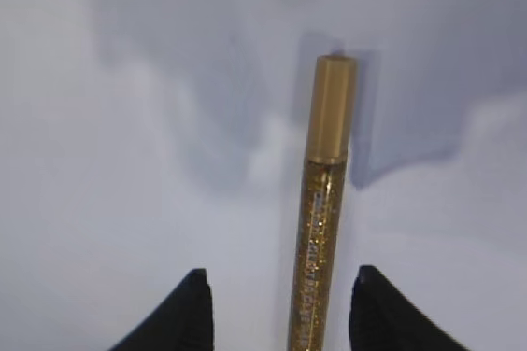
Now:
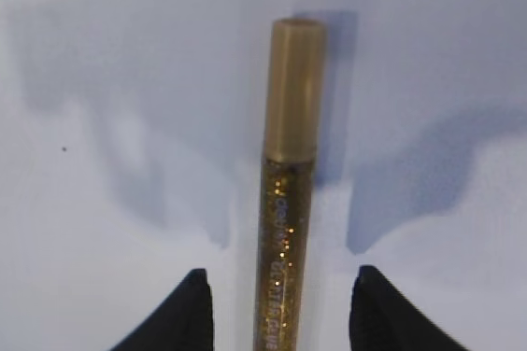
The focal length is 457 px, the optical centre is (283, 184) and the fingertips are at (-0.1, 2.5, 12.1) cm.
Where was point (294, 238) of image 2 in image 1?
[328, 226]
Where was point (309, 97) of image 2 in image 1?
[343, 114]
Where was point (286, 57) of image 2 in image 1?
[326, 82]
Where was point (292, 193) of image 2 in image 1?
[327, 188]
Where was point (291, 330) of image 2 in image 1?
[321, 307]
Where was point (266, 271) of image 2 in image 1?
[304, 253]
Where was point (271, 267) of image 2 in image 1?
[308, 249]
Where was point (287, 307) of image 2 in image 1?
[319, 285]
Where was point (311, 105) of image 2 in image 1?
[344, 121]
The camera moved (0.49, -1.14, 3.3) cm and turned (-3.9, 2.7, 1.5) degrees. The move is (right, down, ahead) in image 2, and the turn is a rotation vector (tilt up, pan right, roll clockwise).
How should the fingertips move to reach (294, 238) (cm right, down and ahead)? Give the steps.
In image 1: (328, 226)
Lens distortion: small
Corrected for the turn = (328, 226) rotated by (3.9, -2.7, -1.5) degrees = (307, 194)
Shift in y = 194 - 238 = -44 px
Pixels from centre = 194 - 184 = 10 px
Depth = (focal length · move down - pixels from centre · move ahead) / shift = (457 · (-1.14) - 10 · 3.3) / (-44) = (-520.98 - 33) / (-44) = -553.98 / (-44) = 12.6 cm
Right of the camera = (x - centre x) · depth / focal length = (294 - 283) · 12.6 / 457 = 0.3 cm
Down from the camera = (y - centre y) · depth / focal length = (238 - 184) · 12.6 / 457 = 1.5 cm
From the fingertips = (right, down, depth) - fingertips = (0.3, 1.5, 12.6) - (-0.1, 2.5, 12.1) = (0.4, -1.0, 0.5) cm
Between the fingers? maybe
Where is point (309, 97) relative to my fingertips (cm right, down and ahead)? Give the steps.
In image 1: (343, 114)
Lens distortion: small
Corrected for the turn = (343, 114) rotated by (3.9, -2.7, -1.5) degrees = (320, 81)
Shift in y = 81 - 97 = -16 px
Pixels from centre = 81 - 184 = -103 px
Depth = (focal length · move down - pixels from centre · move ahead) / shift = (457 · (-1.14) - (-103) · 3.3) / (-16) = (-520.98 - (-339.9)) / (-16) = -181.08 / (-16) = 11.3 cm
Right of the camera = (x - centre x) · depth / focal length = (309 - 283) · 11.3 / 457 = 0.6 cm
Down from the camera = (y - centre y) · depth / focal length = (97 - 184) · 11.3 / 457 = -2.2 cm
From the fingertips = (right, down, depth) - fingertips = (0.6, -2.2, 11.3) - (-0.1, 2.5, 12.1) = (0.7, -4.7, -0.8) cm
Between the fingers? no
